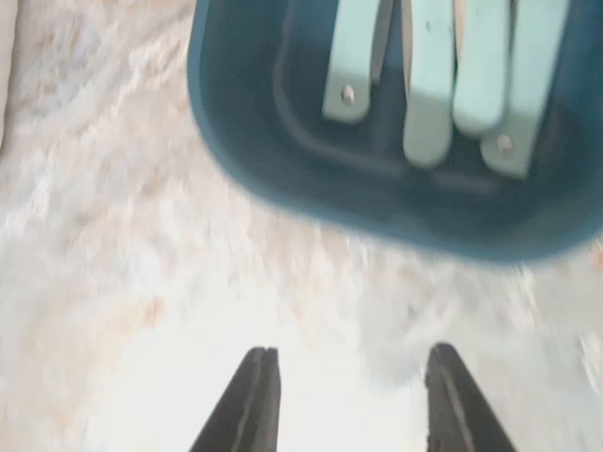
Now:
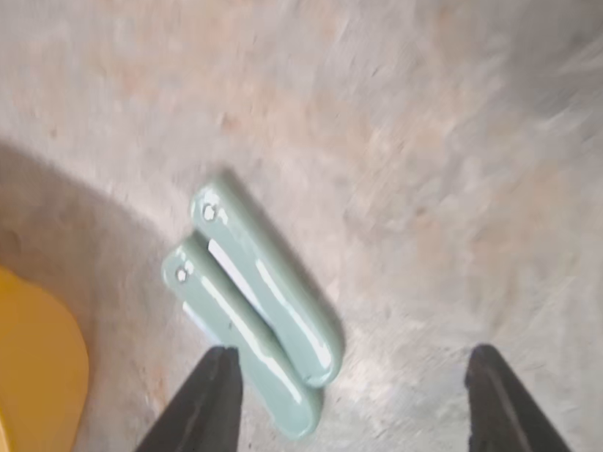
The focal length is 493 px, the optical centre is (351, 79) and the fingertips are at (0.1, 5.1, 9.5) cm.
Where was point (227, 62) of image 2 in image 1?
[135, 387]
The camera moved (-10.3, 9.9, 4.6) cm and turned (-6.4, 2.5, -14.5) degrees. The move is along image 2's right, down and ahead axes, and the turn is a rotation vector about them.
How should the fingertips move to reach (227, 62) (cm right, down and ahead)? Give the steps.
In image 1: (135, 387)
Lens distortion: small, but non-square pixels can throw off triangulation
Depth by eye ≈ 23.3 cm
Right of the camera = (x − centre x) × depth ÷ focal length = (227 − 351) × 23.3 ÷ 493 = -5.9 cm
Down from the camera = (y − centre y) × depth ÷ focal length = (62 − 79) × 23.3 ÷ 493 = -0.8 cm
Offset = (right, down, depth) − fingertips = (-5.9, -0.8, 23.3) − (0.1, 5.1, 9.5) = (-6.0, -5.9, 13.8) cm
Between the fingers? no
